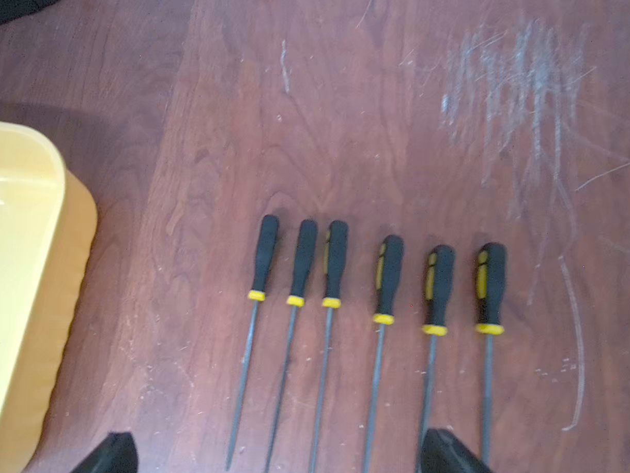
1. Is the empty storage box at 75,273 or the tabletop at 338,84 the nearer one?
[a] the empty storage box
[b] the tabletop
a
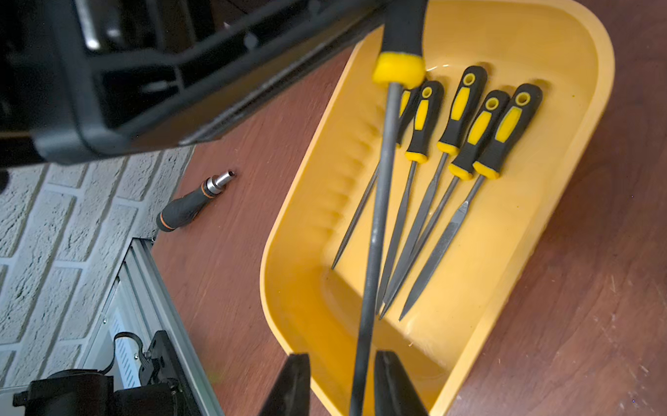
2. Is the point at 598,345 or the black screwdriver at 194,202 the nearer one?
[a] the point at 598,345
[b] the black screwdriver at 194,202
a
